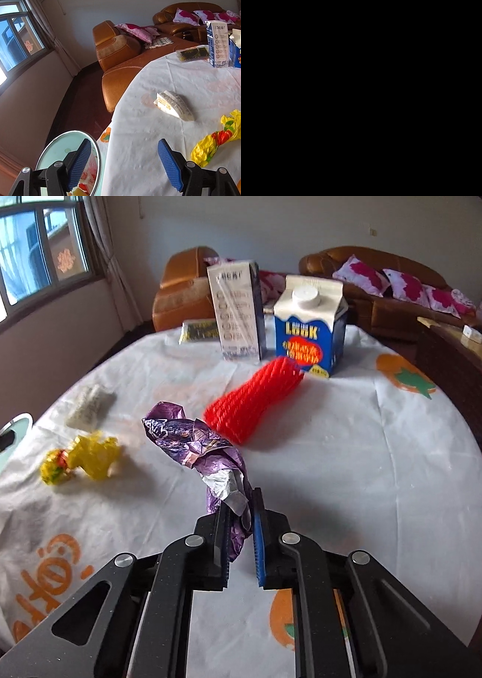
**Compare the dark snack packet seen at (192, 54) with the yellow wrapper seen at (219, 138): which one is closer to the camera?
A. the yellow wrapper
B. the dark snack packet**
A

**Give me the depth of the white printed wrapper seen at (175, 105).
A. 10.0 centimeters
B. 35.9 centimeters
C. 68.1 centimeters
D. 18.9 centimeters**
D

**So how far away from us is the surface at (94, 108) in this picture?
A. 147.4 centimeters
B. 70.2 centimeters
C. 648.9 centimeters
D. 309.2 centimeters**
A

